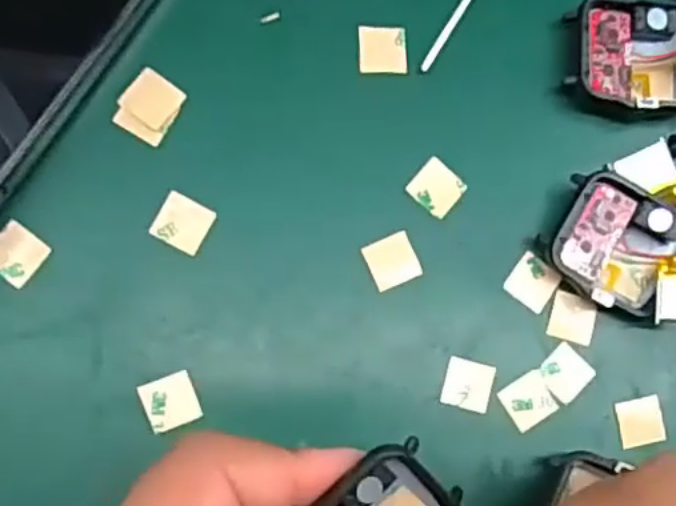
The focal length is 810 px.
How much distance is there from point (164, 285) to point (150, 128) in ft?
0.16

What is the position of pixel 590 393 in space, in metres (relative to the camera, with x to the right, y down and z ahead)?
(0.083, 0.046, 0.259)

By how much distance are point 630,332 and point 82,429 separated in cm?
17.7

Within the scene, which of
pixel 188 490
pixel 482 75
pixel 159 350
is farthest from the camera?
pixel 482 75

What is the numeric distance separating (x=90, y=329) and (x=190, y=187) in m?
0.05

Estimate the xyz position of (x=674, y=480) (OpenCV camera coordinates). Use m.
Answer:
(0.082, 0.056, 0.189)

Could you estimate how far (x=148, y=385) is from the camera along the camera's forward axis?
0.812 feet

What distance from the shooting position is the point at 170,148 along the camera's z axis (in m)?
0.26

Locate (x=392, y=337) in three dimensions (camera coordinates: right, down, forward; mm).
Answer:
(17, 27, 257)

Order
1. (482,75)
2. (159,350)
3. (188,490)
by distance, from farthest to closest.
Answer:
1. (482,75)
2. (159,350)
3. (188,490)

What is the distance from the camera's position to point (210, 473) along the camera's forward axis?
0.19 m

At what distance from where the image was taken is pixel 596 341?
26.4cm

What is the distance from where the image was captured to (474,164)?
0.27 meters

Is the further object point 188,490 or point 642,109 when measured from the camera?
point 642,109

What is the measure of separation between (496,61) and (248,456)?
156 mm

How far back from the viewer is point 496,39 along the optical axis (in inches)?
10.88

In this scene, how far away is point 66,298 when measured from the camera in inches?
9.88

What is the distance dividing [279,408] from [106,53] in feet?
0.39

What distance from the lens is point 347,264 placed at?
0.26 m

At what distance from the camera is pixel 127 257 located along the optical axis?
25.5 centimetres

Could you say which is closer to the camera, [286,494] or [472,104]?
[286,494]

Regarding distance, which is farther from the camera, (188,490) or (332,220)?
(332,220)

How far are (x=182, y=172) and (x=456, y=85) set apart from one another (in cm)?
9.3
